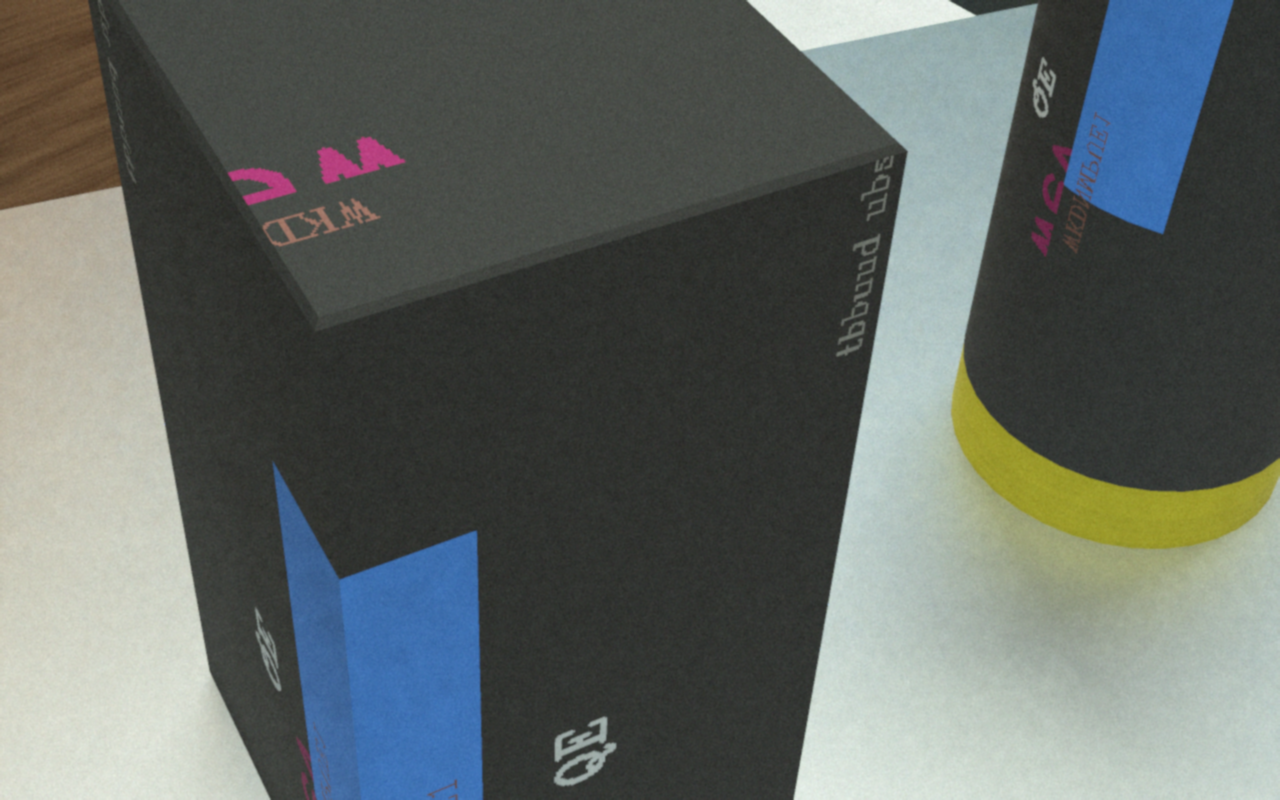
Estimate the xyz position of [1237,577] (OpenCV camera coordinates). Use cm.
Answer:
(10.6, 3.2, 33.1)

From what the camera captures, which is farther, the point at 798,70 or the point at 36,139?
the point at 36,139

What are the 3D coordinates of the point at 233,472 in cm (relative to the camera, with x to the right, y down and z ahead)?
(-5.0, 0.9, 22.8)

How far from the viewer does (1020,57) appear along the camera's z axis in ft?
1.482

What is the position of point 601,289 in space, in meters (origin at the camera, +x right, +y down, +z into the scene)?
(-0.004, -0.011, 0.184)

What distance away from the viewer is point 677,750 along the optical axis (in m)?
0.247

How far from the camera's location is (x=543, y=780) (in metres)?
0.236

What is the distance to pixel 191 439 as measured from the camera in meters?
0.248

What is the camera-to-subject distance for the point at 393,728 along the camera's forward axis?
213 millimetres

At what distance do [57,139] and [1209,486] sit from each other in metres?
0.598

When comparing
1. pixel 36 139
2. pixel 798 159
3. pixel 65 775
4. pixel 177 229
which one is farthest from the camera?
pixel 36 139

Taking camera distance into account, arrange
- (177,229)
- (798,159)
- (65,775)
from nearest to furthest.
1. (798,159)
2. (177,229)
3. (65,775)

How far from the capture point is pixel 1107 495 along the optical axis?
327 millimetres

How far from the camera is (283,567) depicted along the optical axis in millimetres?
218

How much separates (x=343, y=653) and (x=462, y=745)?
0.027m

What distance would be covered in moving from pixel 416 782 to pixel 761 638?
48mm

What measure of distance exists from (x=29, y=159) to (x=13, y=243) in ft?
1.420

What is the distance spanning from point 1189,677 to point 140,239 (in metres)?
0.187

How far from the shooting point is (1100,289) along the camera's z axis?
301 mm

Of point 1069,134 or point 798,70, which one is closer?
point 798,70

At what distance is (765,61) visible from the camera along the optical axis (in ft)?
0.666

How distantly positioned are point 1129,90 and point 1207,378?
55mm

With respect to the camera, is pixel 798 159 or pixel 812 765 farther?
pixel 812 765
